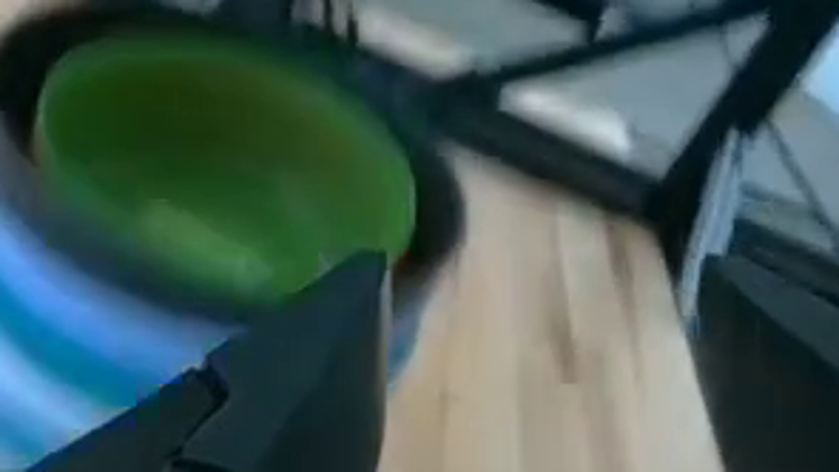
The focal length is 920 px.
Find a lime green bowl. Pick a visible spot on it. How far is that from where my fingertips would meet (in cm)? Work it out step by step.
Where the fingertips would meet: pixel (548, 292), depth ≈ 11.0 cm
Lime green bowl: pixel (217, 154), depth ≈ 33.3 cm
Ahead = object depth − fingertip depth = 33.3 − 11.0 = 22.3 cm
Right of the fingertips ≈ -9.9 cm
Down from the fingertips ≈ -1.0 cm
Total distance = √(ahead² + right² + down²) = √(22.3² + (-9.9)² + (-1.0)²) = 24.4 cm
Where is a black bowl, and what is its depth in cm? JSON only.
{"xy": [46, 35], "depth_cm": 27.9}
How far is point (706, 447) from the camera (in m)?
0.558
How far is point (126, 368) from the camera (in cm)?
23.5
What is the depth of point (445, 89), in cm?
70.2
